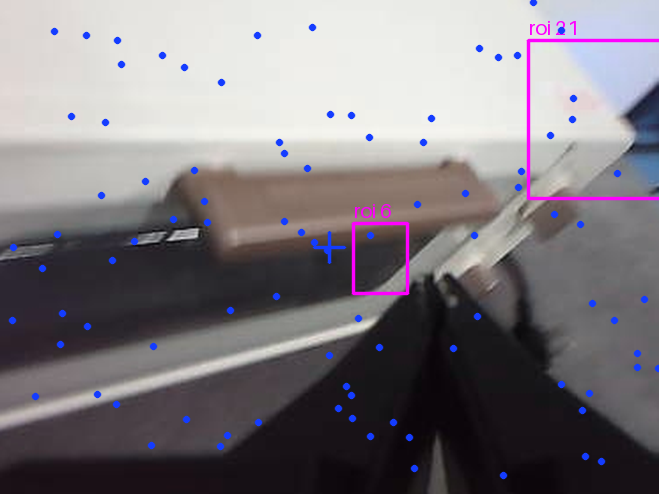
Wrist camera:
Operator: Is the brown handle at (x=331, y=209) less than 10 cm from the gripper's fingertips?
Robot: no
